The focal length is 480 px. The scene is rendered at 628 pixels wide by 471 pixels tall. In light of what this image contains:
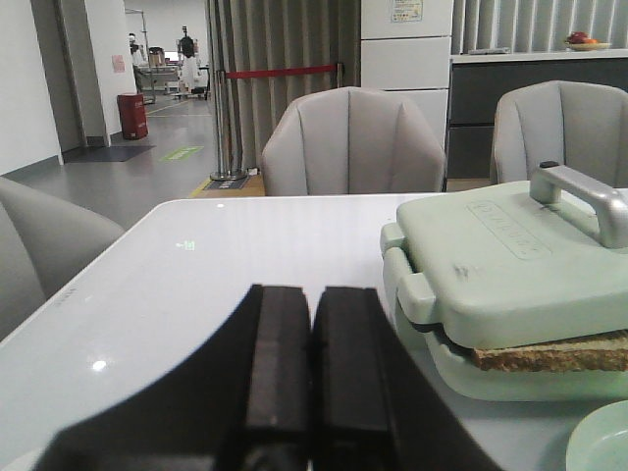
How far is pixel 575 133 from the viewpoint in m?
1.346

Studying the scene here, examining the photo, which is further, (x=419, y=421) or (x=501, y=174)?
(x=501, y=174)

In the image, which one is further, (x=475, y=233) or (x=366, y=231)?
(x=366, y=231)

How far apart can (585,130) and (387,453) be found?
1.488 metres

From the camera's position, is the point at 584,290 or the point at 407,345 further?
the point at 407,345

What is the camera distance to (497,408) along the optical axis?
376 millimetres

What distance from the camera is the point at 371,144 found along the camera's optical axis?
4.457 feet

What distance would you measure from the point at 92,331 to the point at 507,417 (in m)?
0.408

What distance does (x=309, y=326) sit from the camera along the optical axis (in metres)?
0.103

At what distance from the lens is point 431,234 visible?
45.4 centimetres

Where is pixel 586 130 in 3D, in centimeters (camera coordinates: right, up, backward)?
(74.7, 23.0, -133.6)

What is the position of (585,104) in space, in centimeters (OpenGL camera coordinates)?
(74.8, 30.2, -134.1)

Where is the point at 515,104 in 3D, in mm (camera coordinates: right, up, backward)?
(551, 300, -1330)

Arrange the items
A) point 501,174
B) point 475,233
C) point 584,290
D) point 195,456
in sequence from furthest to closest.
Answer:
point 501,174, point 475,233, point 584,290, point 195,456

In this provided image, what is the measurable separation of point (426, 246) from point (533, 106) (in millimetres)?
1087

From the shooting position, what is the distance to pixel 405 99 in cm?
135.8

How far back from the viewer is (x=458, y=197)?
1.740ft

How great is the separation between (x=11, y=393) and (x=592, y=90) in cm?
146.4

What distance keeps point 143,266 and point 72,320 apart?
138 millimetres

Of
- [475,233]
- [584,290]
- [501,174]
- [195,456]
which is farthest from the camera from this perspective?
[501,174]

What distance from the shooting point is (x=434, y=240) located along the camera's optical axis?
17.25 inches

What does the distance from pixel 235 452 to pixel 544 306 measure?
31.0cm

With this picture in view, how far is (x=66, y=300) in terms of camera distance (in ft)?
1.895
